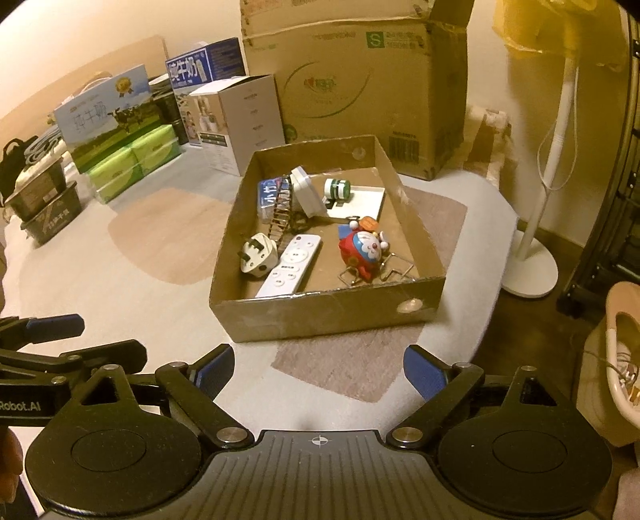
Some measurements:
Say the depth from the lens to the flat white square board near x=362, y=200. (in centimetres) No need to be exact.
43 cm
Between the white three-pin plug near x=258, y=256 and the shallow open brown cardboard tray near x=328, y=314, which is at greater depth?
The white three-pin plug
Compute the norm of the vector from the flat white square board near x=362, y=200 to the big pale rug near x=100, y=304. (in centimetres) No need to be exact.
43 cm
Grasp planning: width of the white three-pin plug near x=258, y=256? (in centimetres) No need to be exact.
5 cm
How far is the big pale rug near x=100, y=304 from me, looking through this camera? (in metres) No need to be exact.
0.36 m
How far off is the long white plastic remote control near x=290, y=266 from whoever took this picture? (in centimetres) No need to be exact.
34 cm
